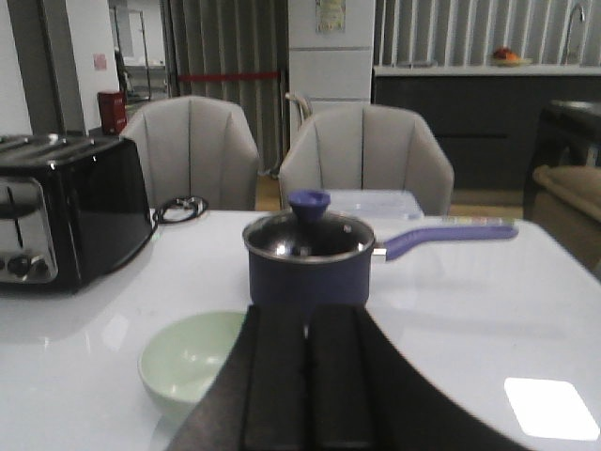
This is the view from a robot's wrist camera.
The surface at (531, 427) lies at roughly 16.1in from the camera.
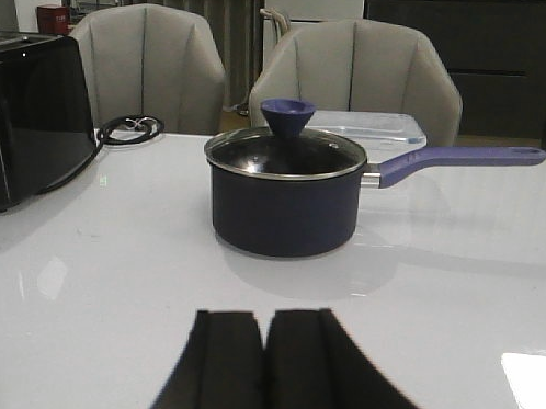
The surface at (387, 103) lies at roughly 52.5in from the camera.
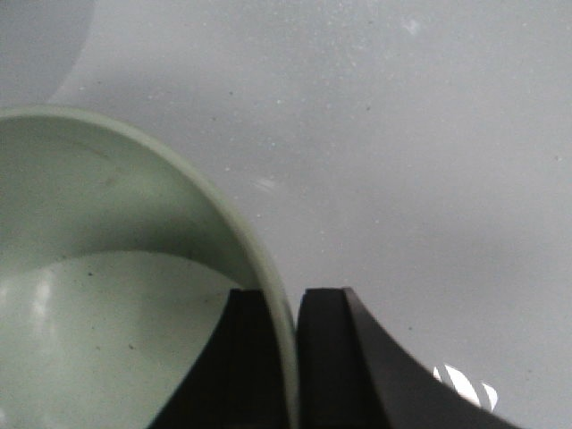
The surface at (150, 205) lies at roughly 6.0in from the camera.
